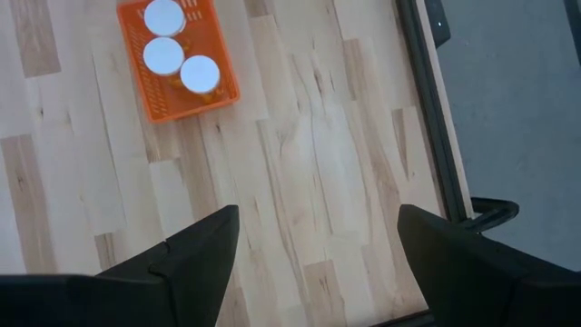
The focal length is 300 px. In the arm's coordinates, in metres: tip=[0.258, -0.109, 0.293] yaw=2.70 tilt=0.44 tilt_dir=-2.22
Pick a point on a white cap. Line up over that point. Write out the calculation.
White cap: at (164, 57)
Spot straight below the gripper: (276, 193)
Offset right in the picture ≈ -0.136 m
Offset up in the picture ≈ 0.158 m
Picture right, in the arm's axes = (cos(yaw), sin(yaw)) = (cos(2.70), sin(2.70)) = (-0.904, 0.427)
Picture up, in the arm's axes = (-sin(yaw), cos(yaw)) = (-0.427, -0.904)
Move = offset right × picture right + offset up × picture up = -0.136 × (-0.904, 0.427) + 0.158 × (-0.427, -0.904) = (0.055, -0.201) m
New position = tip + move = (0.258, -0.109) + (0.055, -0.201) = (0.313, -0.310) m
Distance to move = √(0.055² + (-0.201)²) = 0.208 m
Already lined up (within 0.02 m)? 0.208 ≥ 0.02, so no
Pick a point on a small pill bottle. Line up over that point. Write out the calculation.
Small pill bottle: at (164, 16)
Spot straight below the gripper: (276, 193)
Offset right in the picture ≈ -0.138 m
Offset up in the picture ≈ 0.207 m
Picture right, in the arm's axes = (cos(yaw), sin(yaw)) = (cos(2.70), sin(2.70)) = (-0.904, 0.427)
Picture up, in the arm's axes = (-sin(yaw), cos(yaw)) = (-0.427, -0.904)
Move = offset right × picture right + offset up × picture up = -0.138 × (-0.904, 0.427) + 0.207 × (-0.427, -0.904) = (0.036, -0.246) m
New position = tip + move = (0.258, -0.109) + (0.036, -0.246) = (0.294, -0.355) m
Distance to move = √(0.036² + (-0.246)²) = 0.249 m
Already lined up (within 0.02 m)? 0.249 ≥ 0.02, so no
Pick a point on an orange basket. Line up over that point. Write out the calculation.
Orange basket: at (170, 103)
Spot straight below the gripper: (276, 193)
Offset right in the picture ≈ -0.148 m
Offset up in the picture ≈ 0.122 m
Picture right, in the arm's axes = (cos(yaw), sin(yaw)) = (cos(2.70), sin(2.70)) = (-0.904, 0.427)
Picture up, in the arm's axes = (-sin(yaw), cos(yaw)) = (-0.427, -0.904)
Move = offset right × picture right + offset up × picture up = -0.148 × (-0.904, 0.427) + 0.122 × (-0.427, -0.904) = (0.082, -0.173) m
New position = tip + move = (0.258, -0.109) + (0.082, -0.173) = (0.340, -0.282) m
Distance to move = √(0.082² + (-0.173)²) = 0.191 m
Already lined up (within 0.02 m)? 0.191 ≥ 0.02, so no
